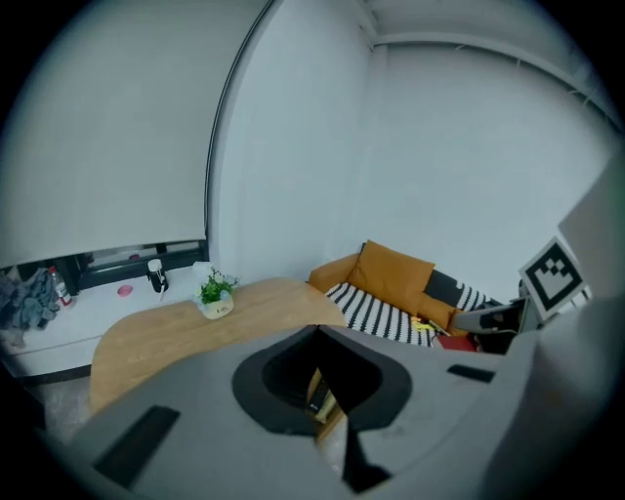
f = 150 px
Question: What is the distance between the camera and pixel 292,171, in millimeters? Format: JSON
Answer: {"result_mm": 795}

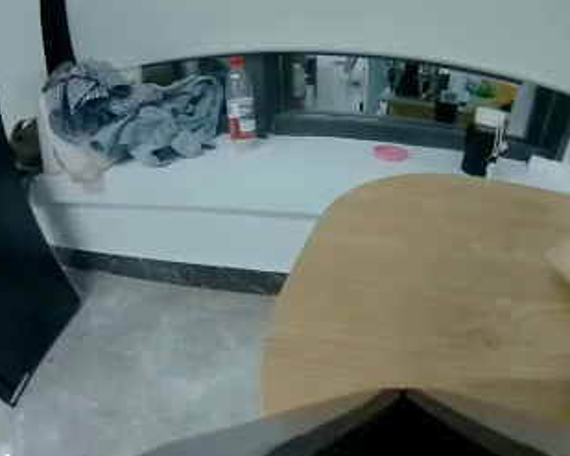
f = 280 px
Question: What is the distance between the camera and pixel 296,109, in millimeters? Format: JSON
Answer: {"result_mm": 928}

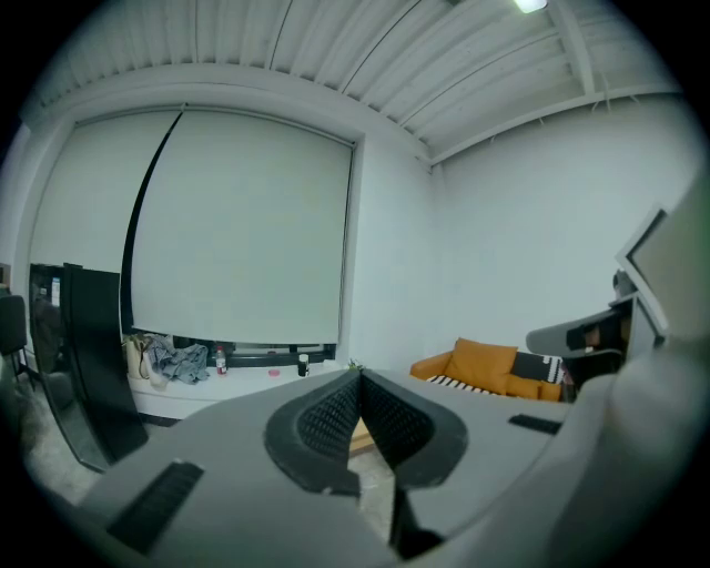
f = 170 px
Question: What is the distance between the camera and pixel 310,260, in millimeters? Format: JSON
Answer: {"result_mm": 1269}

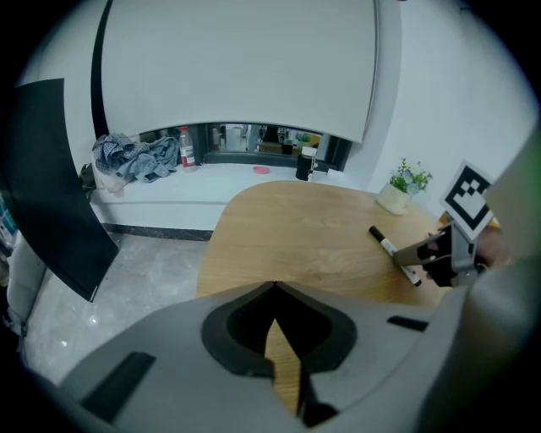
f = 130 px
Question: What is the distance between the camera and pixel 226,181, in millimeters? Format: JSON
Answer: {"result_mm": 524}

